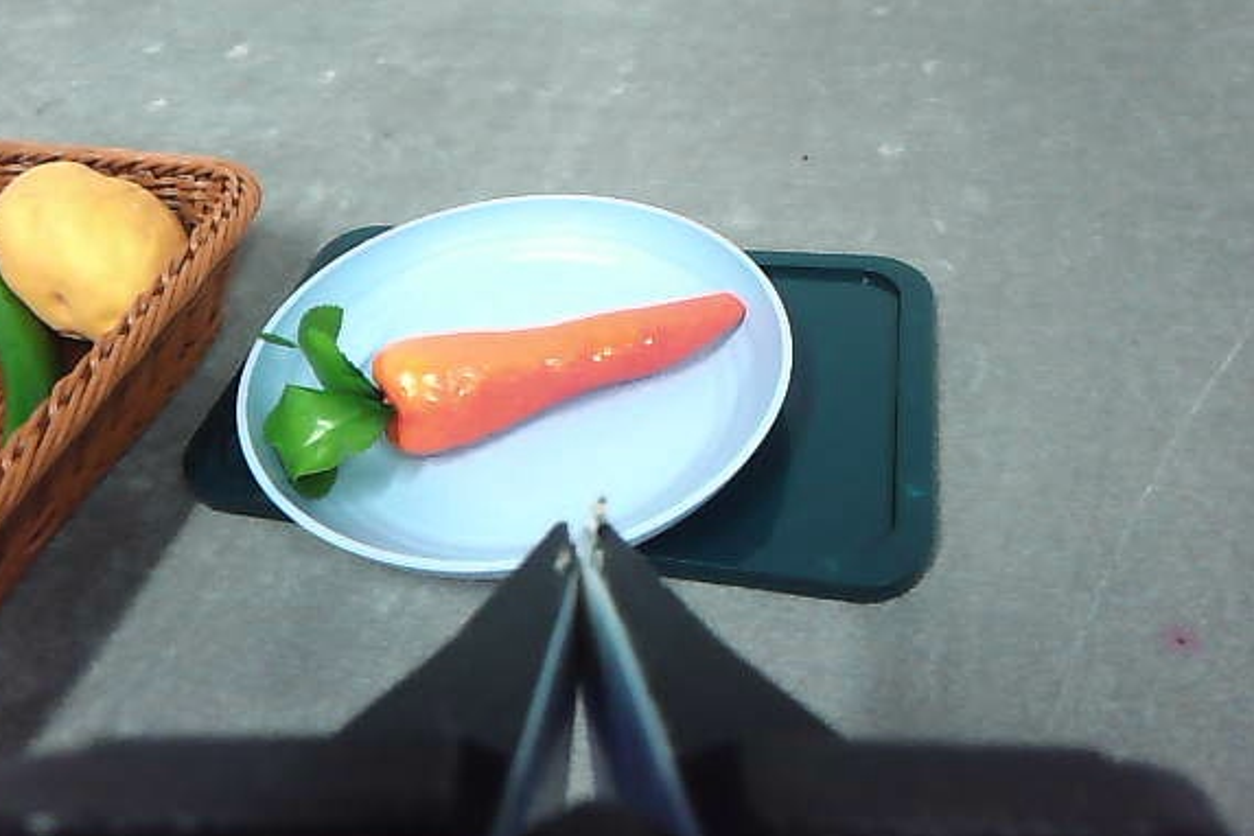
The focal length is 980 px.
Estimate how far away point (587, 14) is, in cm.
62.3
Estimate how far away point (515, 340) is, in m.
0.345
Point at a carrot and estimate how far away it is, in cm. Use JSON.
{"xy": [458, 388], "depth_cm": 33.0}
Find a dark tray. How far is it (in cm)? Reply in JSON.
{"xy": [828, 515], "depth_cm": 32.5}
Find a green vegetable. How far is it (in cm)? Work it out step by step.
Pixel: (316, 427)
Opposite edges: (263, 428), (365, 379)
Size in the image = sqrt((365 - 263)^2 + (428 - 379)^2) = 113 px
True size ≈ 4.1 cm
Depth = focal length * true size / size in the image = 980 * 4.1 / 113 = 35.6 cm
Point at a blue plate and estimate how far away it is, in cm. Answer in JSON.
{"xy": [657, 443], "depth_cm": 34.9}
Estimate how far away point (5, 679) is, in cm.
31.8
